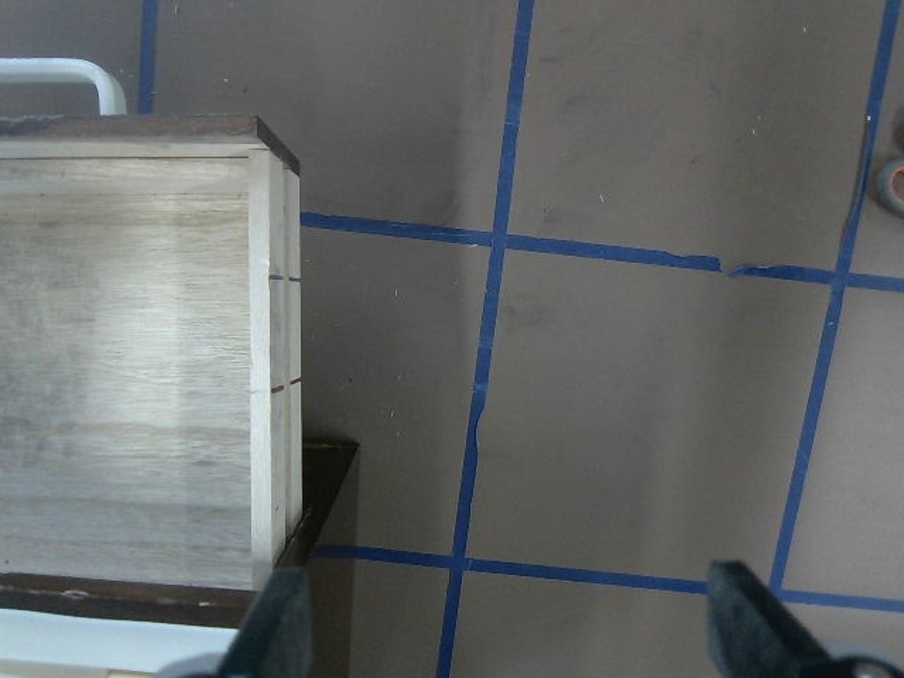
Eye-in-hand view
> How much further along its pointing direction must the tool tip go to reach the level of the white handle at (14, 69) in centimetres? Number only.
15.3
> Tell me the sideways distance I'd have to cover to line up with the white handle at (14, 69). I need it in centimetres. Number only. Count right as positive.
-21.4
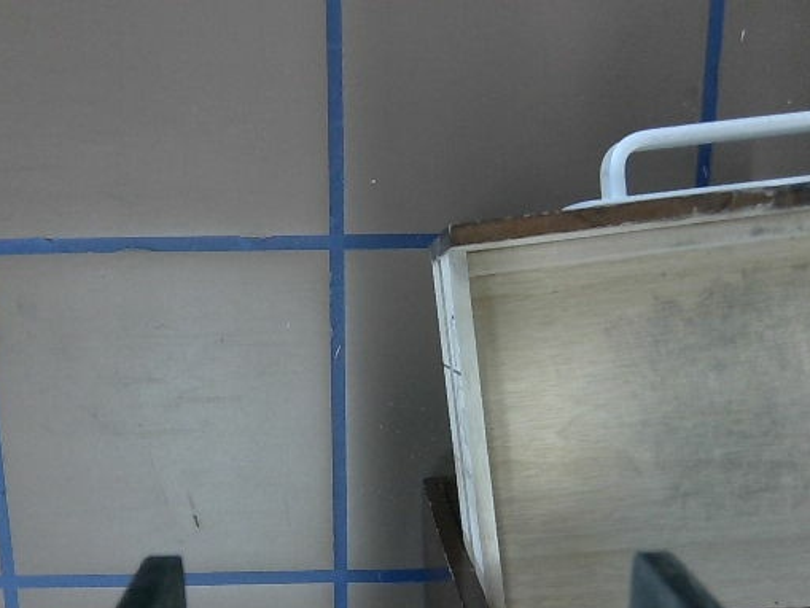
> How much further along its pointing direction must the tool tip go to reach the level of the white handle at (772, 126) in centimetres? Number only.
21.7
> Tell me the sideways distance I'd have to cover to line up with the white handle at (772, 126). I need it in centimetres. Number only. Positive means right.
17.7
